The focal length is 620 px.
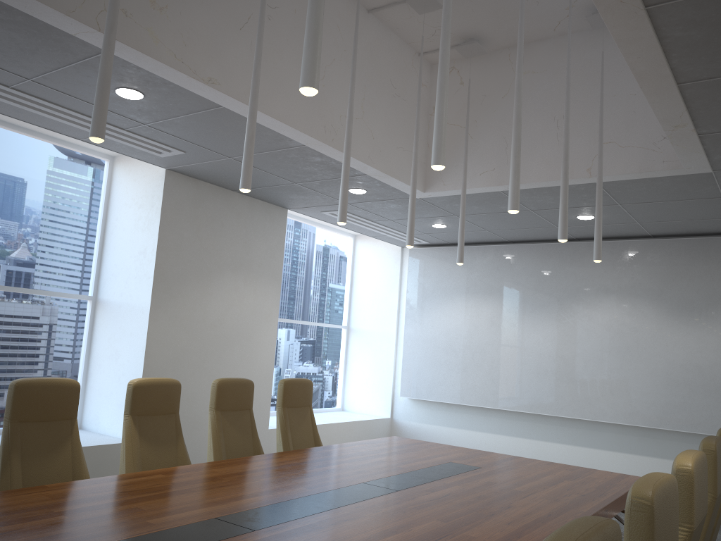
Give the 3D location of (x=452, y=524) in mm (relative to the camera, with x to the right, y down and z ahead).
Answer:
(455, 1258, 3094)

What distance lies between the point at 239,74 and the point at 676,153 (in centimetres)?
357

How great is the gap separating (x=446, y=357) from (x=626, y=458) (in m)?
2.89

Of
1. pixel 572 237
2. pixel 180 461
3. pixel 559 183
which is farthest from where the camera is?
pixel 572 237

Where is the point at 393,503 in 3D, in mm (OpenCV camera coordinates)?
(184, 1281, 3436)

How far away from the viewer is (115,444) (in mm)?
6249

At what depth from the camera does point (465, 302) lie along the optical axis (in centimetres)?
978

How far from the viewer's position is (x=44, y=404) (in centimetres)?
382

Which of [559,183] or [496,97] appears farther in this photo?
[496,97]

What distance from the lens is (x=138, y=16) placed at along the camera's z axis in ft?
13.0

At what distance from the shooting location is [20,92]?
483 centimetres

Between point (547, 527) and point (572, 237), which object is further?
point (572, 237)

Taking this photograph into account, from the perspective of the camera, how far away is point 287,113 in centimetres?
512

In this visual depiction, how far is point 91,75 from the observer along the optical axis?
442cm

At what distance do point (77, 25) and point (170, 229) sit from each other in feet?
10.9

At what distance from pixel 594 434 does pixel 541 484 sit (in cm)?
487

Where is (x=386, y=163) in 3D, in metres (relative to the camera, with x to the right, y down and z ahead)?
(0.26, -1.08, 6.34)

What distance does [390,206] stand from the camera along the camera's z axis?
25.5 feet

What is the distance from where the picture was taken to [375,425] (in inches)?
397

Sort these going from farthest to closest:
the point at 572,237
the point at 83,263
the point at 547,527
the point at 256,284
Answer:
the point at 572,237 → the point at 256,284 → the point at 83,263 → the point at 547,527

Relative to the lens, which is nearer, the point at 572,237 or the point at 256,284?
the point at 256,284

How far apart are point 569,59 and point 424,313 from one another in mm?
5829

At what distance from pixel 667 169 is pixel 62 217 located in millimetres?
6184
